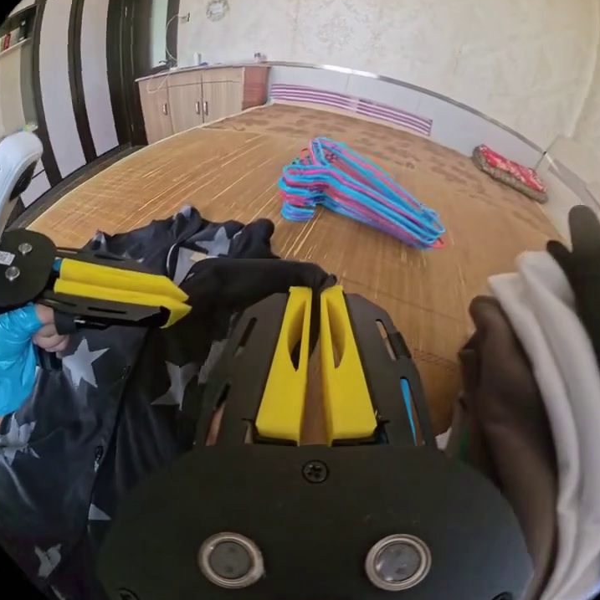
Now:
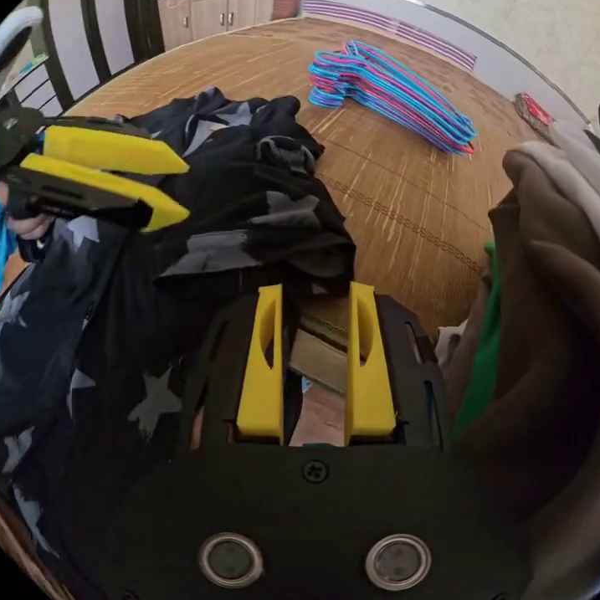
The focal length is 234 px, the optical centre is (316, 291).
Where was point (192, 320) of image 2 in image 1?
hidden
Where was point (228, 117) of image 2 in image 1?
[207, 245]
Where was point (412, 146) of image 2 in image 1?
[383, 251]
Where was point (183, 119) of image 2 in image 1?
[164, 245]
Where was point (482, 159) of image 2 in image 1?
[451, 243]
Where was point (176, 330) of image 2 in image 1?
hidden
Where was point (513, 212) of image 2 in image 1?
[479, 361]
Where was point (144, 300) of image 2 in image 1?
[151, 450]
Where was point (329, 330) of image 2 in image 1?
hidden
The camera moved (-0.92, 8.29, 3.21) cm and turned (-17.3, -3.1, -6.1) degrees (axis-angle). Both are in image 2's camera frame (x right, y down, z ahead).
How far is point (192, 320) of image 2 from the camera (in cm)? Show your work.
In image 1: hidden, so can't triangulate
Estimated depth ≈ 20.5 cm
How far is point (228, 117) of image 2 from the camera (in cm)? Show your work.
In image 1: (207, 245)
Lens distortion: too large to triangulate
Estimated depth ≈ 32.8 cm
